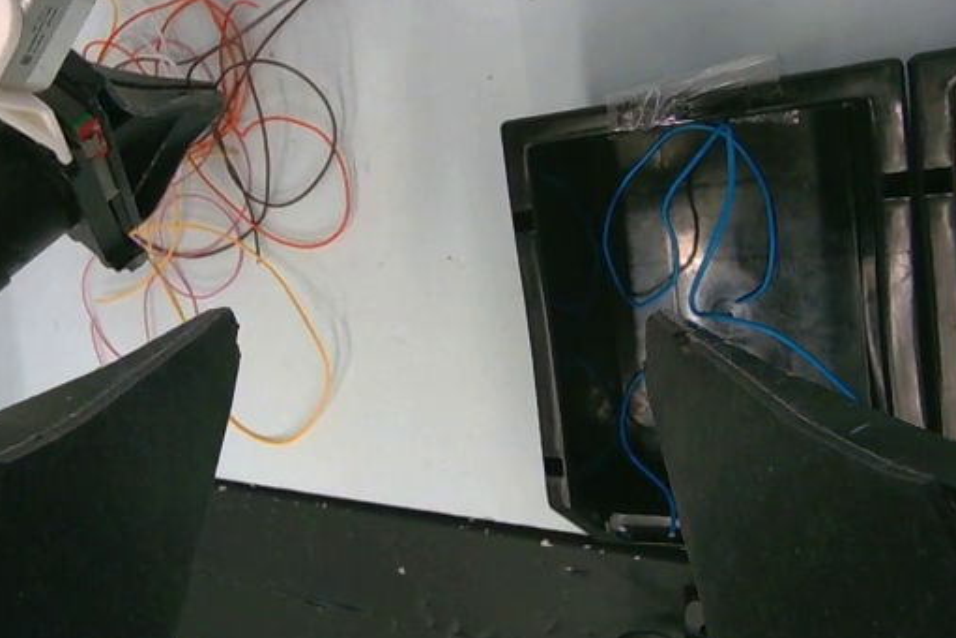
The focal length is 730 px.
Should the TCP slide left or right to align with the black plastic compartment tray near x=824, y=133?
right

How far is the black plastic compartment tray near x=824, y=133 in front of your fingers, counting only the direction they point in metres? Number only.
0.120

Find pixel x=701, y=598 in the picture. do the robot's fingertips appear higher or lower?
higher

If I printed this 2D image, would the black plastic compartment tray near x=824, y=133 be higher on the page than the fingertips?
yes

